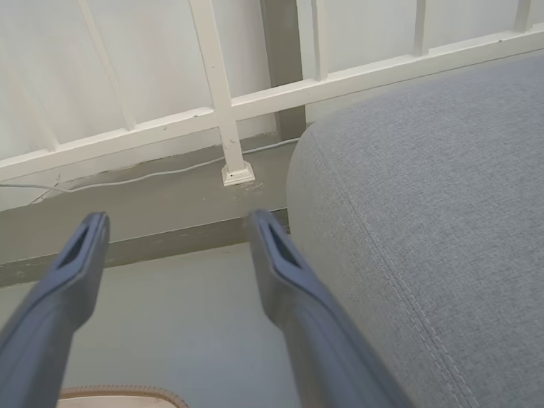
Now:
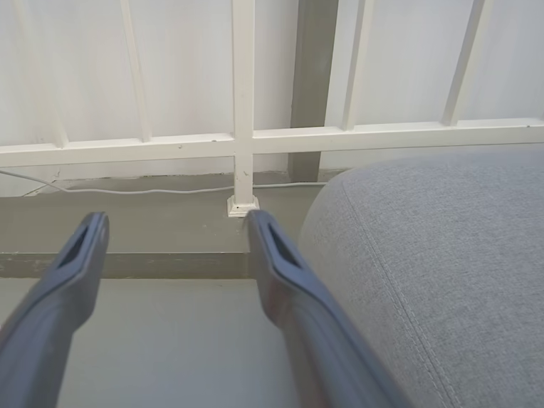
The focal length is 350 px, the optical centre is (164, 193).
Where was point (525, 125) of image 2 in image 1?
[495, 41]
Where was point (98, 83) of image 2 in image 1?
[78, 82]
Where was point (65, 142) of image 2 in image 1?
[56, 145]
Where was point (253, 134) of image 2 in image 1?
[232, 102]
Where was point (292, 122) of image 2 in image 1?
[271, 81]
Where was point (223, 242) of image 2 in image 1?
[223, 210]
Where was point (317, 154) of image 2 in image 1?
[302, 109]
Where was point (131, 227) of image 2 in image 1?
[135, 213]
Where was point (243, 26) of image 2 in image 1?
[200, 0]
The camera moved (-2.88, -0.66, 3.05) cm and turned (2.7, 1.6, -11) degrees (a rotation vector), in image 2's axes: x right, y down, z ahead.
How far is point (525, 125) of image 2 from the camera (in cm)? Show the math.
In image 1: (495, 41)
Lens distortion: too large to triangulate
Depth: about 60.8 cm
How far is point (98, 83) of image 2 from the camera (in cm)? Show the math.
In image 1: (78, 82)
Lens distortion: small
With the camera's turn undone = (78, 82) rotated by (-2.7, -1.6, 11) degrees = (90, 84)
Shift in x = 90 - 98 = -8 px, too small to triangulate
Depth: about 93.3 cm
